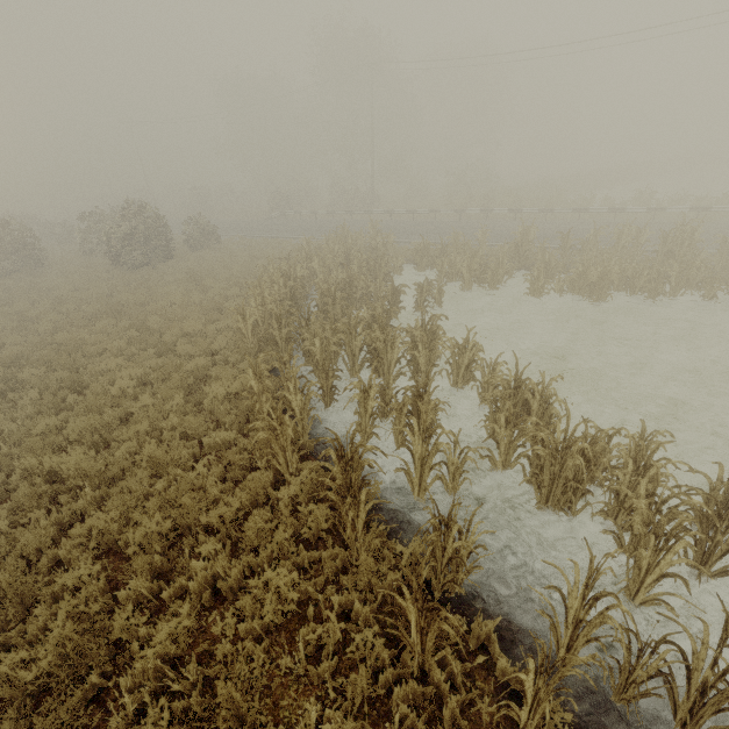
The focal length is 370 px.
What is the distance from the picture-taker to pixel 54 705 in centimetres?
380

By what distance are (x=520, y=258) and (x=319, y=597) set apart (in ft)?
52.9

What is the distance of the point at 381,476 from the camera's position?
6.96 m

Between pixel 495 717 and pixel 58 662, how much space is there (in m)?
4.78

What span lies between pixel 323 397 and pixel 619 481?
5.78m

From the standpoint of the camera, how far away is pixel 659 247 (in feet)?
46.8

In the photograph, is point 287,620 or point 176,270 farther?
point 176,270

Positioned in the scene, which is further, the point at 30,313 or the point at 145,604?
the point at 30,313

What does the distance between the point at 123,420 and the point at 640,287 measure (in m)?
16.7

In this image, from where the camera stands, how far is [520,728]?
3706 mm

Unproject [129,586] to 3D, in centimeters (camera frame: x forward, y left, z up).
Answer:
(500, 314, -297)

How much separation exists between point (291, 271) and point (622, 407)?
457 inches

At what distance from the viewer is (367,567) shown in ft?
16.2

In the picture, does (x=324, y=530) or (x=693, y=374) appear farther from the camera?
(x=693, y=374)

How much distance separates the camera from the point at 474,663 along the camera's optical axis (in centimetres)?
405

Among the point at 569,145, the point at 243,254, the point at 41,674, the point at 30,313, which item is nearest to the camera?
the point at 41,674

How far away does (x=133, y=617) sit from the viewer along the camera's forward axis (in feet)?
15.0

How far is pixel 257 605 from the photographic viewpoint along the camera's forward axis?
4.62m

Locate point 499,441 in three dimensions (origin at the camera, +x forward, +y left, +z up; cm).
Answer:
(595, -215, -122)

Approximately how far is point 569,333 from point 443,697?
11436mm

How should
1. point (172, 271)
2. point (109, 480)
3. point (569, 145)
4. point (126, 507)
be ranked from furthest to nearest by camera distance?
point (569, 145) > point (172, 271) > point (109, 480) > point (126, 507)
